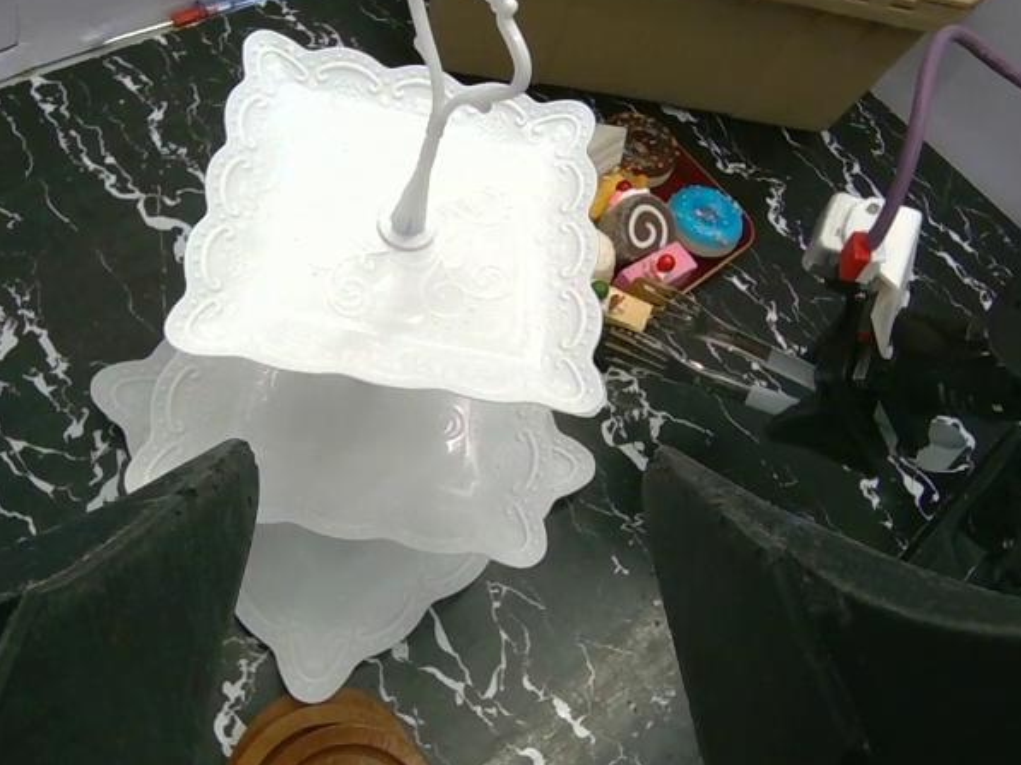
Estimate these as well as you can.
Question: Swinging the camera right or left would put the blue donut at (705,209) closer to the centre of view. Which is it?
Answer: right

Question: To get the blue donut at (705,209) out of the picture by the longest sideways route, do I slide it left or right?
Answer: left

